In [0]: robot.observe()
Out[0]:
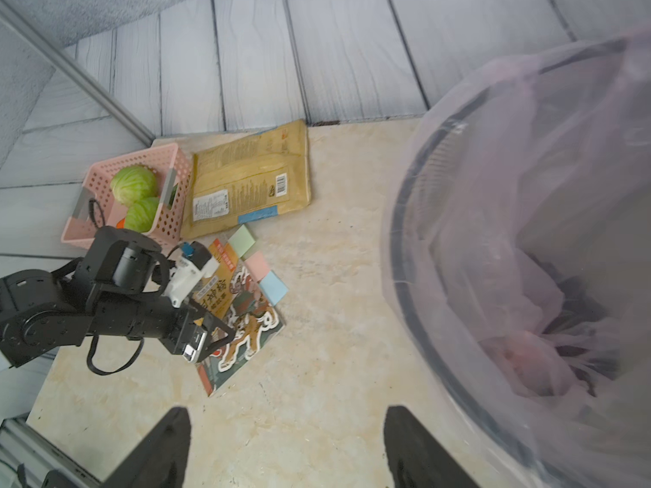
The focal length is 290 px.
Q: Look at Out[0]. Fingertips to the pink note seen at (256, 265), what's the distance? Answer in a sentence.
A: Measured from the fingertips, the pink note seen at (256, 265) is 43.0 cm away.
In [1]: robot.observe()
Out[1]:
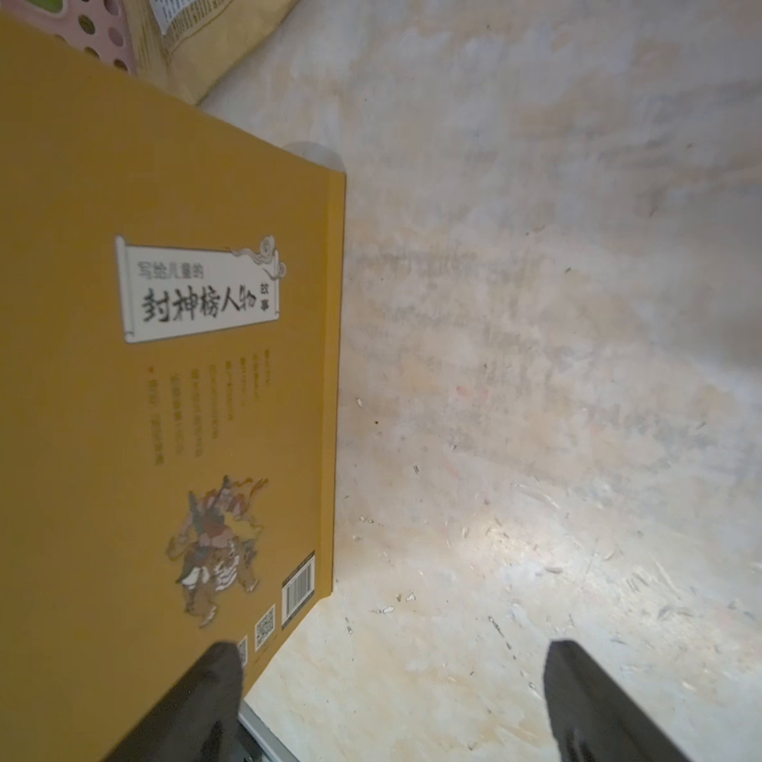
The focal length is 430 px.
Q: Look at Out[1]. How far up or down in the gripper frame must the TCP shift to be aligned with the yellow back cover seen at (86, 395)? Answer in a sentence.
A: For the arm to point straight at the yellow back cover seen at (86, 395), its up/down shift in the gripper's own frame is 3.5 cm up.
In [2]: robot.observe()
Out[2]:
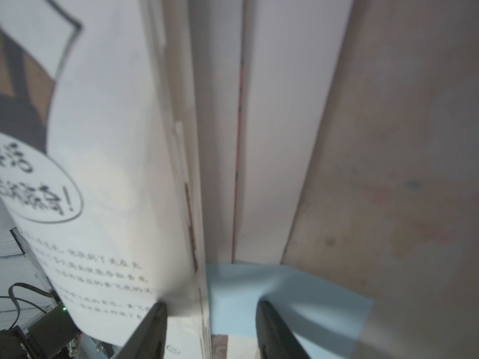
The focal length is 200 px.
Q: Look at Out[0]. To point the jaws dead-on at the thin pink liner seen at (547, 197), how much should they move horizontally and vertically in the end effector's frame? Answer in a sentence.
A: The sideways and vertical offset from the gripper's axis to the thin pink liner seen at (547, 197) is 20.8 cm to the right and 1.5 cm up.
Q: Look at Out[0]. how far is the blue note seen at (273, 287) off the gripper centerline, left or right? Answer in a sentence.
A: The left-right offset of the blue note seen at (273, 287) with respect to the end effector is 2.5 cm to the left.
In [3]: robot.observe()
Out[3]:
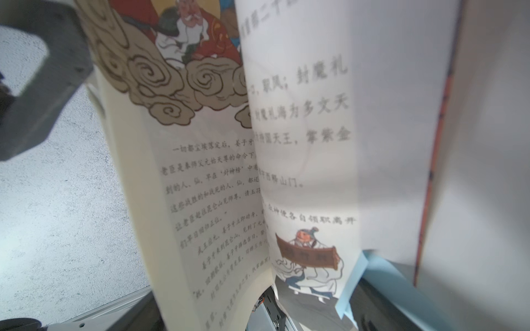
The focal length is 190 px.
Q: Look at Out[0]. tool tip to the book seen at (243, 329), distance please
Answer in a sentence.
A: From the end effector fingertips to the book seen at (243, 329) it is 40.5 cm.
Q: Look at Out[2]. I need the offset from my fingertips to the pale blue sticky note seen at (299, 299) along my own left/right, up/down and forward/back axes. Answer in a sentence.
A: Relative to the gripper's fingertips, the pale blue sticky note seen at (299, 299) is positioned 3.4 cm to the right, 1.7 cm up and 1.0 cm back.
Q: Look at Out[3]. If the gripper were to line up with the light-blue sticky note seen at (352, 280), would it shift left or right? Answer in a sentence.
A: Aligning the TCP with the light-blue sticky note seen at (352, 280) requires a shift to the right.
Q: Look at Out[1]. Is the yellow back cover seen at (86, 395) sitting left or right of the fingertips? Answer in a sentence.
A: Aligning the TCP with the yellow back cover seen at (86, 395) requires a shift to the left.
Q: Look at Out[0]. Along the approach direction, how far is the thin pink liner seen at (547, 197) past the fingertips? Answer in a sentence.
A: Only counting the approach direction, the thin pink liner seen at (547, 197) is forward of the fingertip plane by 16.2 cm.
